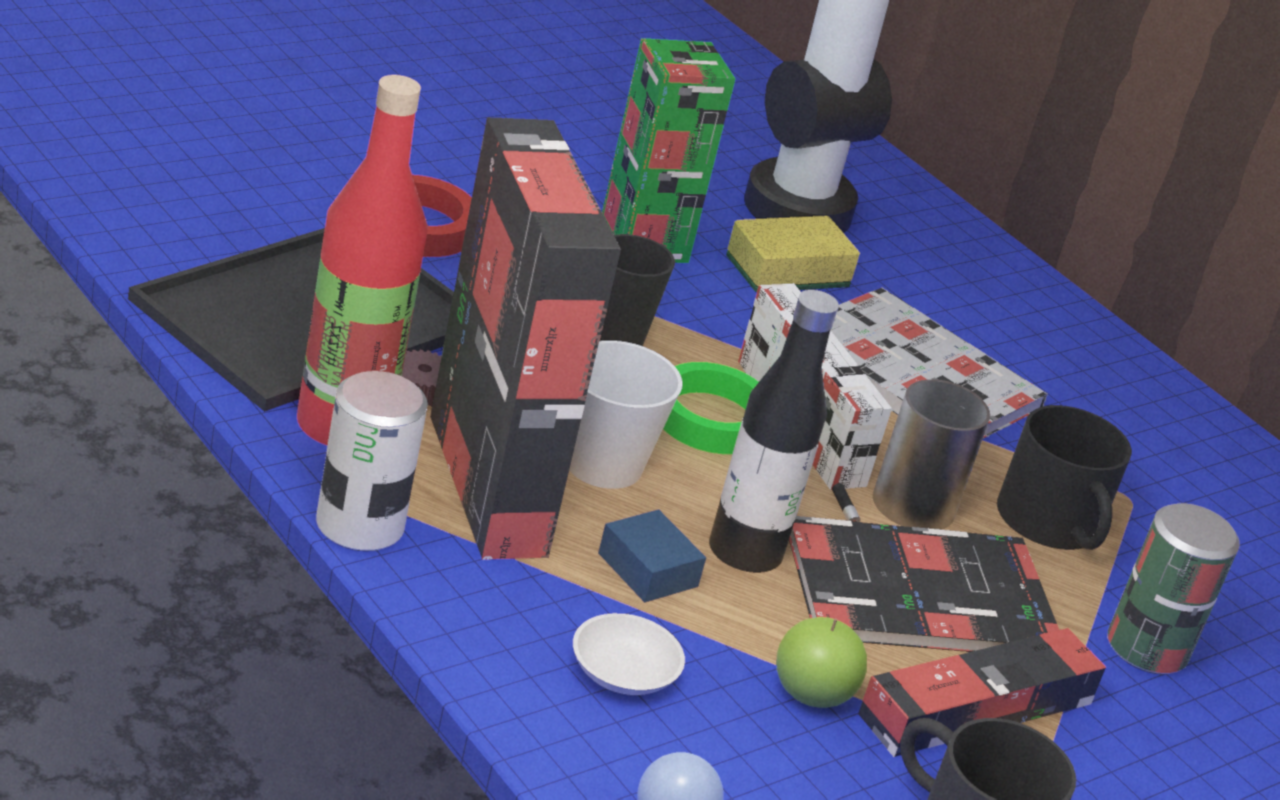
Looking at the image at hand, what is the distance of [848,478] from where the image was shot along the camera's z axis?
1.895 meters

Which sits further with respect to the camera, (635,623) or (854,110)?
(854,110)

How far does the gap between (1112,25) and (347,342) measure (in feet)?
2.781

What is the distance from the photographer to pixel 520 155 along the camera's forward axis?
65.92 inches

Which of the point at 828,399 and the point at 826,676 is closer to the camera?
the point at 826,676

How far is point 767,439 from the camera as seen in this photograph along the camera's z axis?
171.6cm

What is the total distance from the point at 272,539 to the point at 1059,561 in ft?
4.394

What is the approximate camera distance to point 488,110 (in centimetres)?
232.4

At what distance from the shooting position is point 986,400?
2030 mm

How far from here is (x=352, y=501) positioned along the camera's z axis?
167.7 cm

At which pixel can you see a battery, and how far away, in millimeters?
(845, 503), 1868 millimeters

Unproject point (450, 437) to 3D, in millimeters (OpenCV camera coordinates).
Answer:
(-148, 29, 1807)

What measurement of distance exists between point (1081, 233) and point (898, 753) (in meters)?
0.784

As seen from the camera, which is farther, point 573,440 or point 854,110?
point 854,110

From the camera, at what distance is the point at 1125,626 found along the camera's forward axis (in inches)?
69.87

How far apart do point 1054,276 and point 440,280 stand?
63.3 cm

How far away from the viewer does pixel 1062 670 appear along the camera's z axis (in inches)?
66.86

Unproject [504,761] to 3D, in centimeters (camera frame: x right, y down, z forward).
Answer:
(-9.1, 24.3, 155.5)

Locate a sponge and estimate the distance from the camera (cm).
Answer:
(792,253), 212.9 cm
